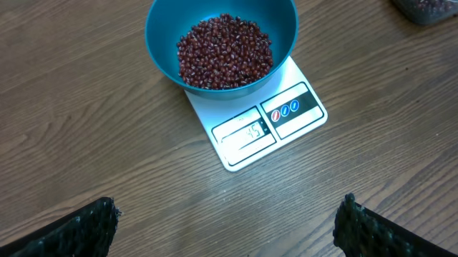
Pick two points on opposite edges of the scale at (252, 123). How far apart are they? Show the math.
True size ~ 15.2 cm
Edges: (207, 133), (307, 80)
Apparent size = sqrt((307 - 207)**2 + (133 - 80)**2) = 113 px
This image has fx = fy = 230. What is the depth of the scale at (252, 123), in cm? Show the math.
Distance = focal length * true size / apparent size = 230 * 15.2 / 113 = 30.9 cm
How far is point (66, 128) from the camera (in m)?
0.34
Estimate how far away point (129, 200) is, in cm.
30.5
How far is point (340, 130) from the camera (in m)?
0.31
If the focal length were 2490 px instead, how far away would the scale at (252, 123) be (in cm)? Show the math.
Distance = focal length * true size / apparent size = 2490 * 15.2 / 113 = 334.9 cm
